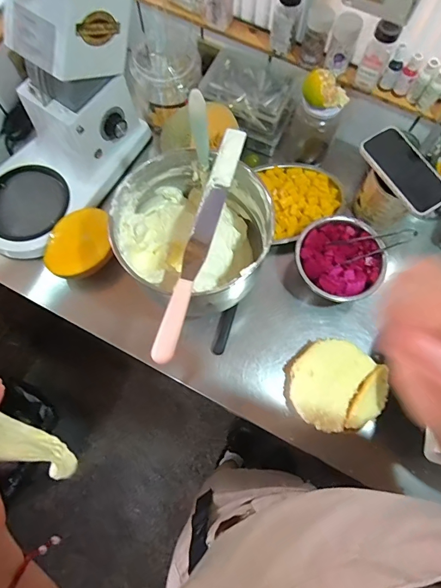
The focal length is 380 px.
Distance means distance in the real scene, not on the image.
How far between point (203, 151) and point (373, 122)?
0.420m

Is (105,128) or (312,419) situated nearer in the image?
(312,419)

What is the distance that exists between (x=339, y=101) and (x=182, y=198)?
315mm

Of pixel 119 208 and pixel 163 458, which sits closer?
pixel 119 208

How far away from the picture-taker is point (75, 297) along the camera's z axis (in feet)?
2.253

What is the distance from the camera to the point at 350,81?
0.694 m

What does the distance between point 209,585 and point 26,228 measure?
0.750m

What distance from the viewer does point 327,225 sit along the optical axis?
27.05 inches

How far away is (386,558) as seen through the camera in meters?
0.221

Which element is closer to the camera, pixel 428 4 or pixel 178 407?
pixel 428 4

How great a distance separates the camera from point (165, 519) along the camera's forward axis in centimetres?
128.6

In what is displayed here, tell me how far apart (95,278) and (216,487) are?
44.2cm

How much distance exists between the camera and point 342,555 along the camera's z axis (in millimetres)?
234

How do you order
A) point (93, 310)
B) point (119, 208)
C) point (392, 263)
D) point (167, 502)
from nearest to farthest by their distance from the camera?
point (119, 208), point (93, 310), point (392, 263), point (167, 502)

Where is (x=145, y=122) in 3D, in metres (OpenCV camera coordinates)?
(-0.158, -0.361, 0.803)

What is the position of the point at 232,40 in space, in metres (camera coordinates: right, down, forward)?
(0.023, -0.498, 0.750)

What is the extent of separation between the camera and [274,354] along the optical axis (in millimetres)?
687

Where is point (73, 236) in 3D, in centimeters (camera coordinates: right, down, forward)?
(-26.2, -10.2, 68.1)

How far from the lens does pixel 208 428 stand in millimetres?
1390

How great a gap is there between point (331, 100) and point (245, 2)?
0.867ft

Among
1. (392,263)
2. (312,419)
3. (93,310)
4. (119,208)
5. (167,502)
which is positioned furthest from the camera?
(167,502)

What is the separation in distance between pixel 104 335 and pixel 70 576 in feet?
3.093

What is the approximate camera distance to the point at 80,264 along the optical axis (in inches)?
26.88
